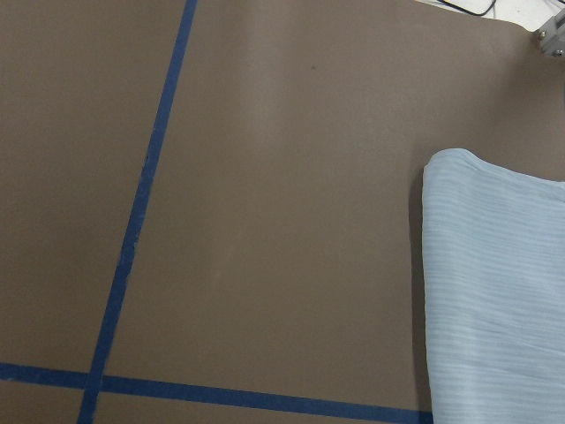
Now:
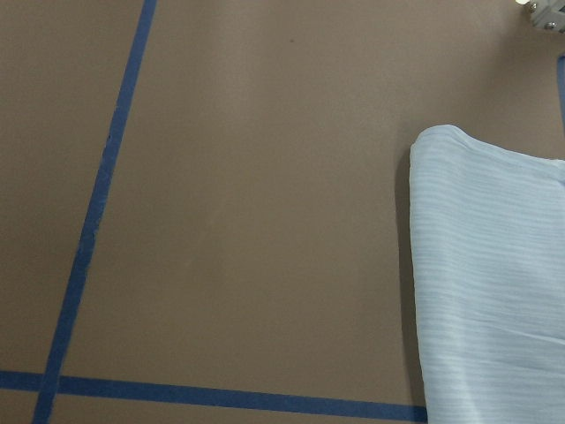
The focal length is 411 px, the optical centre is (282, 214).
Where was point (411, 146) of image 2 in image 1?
[424, 167]
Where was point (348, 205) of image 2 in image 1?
[365, 222]
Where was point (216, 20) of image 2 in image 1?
[244, 48]
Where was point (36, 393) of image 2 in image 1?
[82, 390]
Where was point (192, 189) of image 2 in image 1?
[221, 206]
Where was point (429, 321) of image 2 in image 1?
[437, 331]
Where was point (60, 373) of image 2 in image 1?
[103, 372]
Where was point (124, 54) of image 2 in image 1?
[160, 80]
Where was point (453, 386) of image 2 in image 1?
[457, 392]
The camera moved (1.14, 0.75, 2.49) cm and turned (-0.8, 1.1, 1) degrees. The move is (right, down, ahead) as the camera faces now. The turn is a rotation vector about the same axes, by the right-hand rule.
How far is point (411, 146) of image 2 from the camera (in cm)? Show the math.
Match in image 1: (424, 167)
Lens distortion: small
Corrected for the turn = (424, 167) rotated by (0.8, -1.1, -1) degrees = (415, 159)
Shift in y = 159 − 146 = 13 px
Pixels from centre = 159 − 214 = -55 px
Depth = (focal length × move down − pixels from centre × move ahead) / shift = (411 × 0.75 − (-55) × 2.49) / 13 = (308.25 − (-136.95)) / 13 = 445.2 / 13 = 34.2 cm
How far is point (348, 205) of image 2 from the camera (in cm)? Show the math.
Match in image 1: (365, 222)
Lens distortion: small
Corrected for the turn = (365, 222) rotated by (0.8, -1.1, -1) degrees = (357, 215)
Shift in y = 215 − 205 = 10 px
Pixels from centre = 215 − 214 = 1 px
Depth = (focal length × move down − pixels from centre × move ahead) / shift = (411 × 0.75 − 1 × 2.49) / 10 = (308.25 − 2.49) / 10 = 305.76 / 10 = 30.6 cm
